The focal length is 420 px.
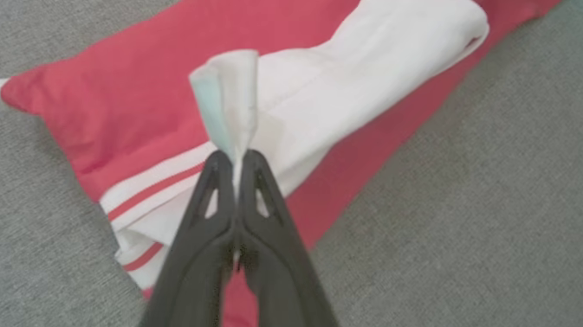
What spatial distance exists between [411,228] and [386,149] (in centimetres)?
4.1

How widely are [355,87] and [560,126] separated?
0.215 meters

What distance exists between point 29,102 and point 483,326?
228mm

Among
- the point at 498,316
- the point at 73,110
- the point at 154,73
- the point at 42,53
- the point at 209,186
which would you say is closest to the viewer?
the point at 209,186

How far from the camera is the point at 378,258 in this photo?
0.694 ft

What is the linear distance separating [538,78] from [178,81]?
0.779 ft

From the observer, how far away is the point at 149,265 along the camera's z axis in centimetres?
15.4

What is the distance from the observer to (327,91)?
125mm

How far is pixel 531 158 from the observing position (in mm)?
266

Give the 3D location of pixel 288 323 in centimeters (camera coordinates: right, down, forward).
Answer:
(-0.1, 2.4, 6.5)

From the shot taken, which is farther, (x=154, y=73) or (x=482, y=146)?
(x=482, y=146)

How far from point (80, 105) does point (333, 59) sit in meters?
0.095

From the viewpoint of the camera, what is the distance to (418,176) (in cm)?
23.4

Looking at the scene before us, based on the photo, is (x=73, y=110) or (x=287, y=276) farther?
(x=73, y=110)

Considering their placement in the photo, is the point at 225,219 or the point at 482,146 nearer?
the point at 225,219

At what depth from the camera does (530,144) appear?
269 millimetres

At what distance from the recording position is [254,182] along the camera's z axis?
3.59 inches

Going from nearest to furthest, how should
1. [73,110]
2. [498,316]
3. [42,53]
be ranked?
1. [73,110]
2. [42,53]
3. [498,316]

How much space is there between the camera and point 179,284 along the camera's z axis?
67mm

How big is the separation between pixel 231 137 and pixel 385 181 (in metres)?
0.144

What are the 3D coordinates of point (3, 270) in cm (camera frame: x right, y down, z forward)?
(-11.5, 4.3, 15.7)

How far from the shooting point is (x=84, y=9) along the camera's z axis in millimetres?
209

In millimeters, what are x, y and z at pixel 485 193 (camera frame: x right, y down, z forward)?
(104, 16, 246)
